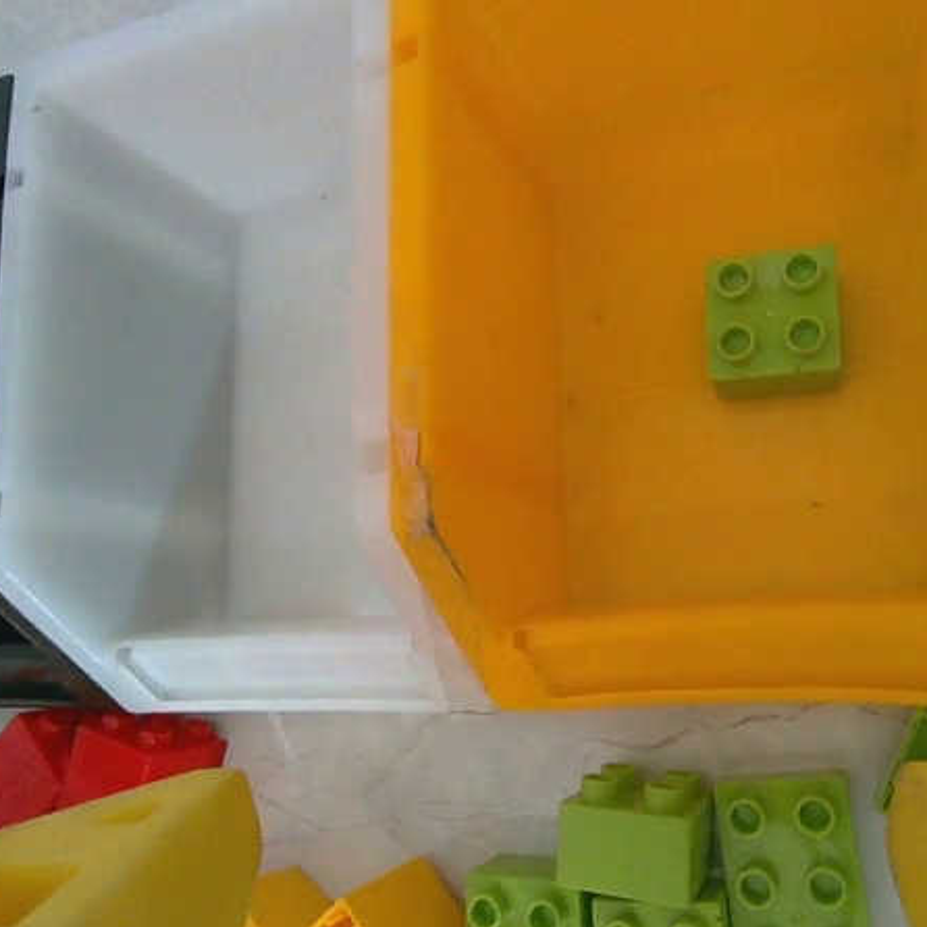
Q: Would shifting the gripper to the left, as the camera sees it, shrink its sideways misalignment with the green bricks?
A: no
Q: In the camera image, if the gripper moves a little to the left, is it moving toward or away from the green bricks?
A: away from
